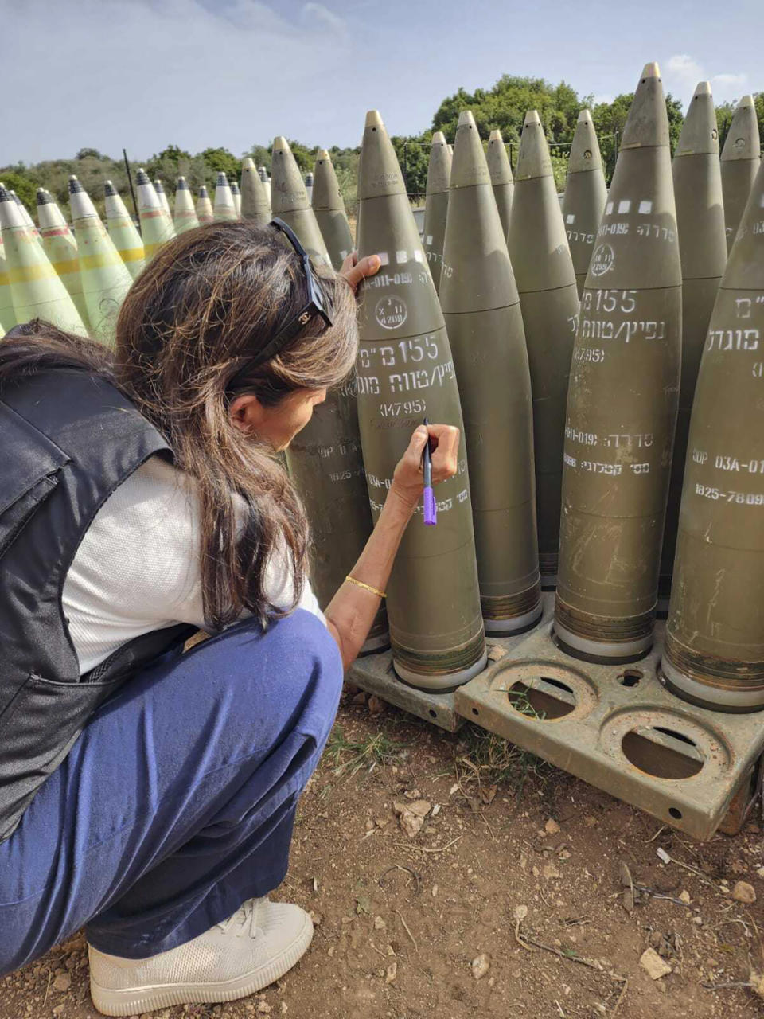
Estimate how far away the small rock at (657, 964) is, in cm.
148.0
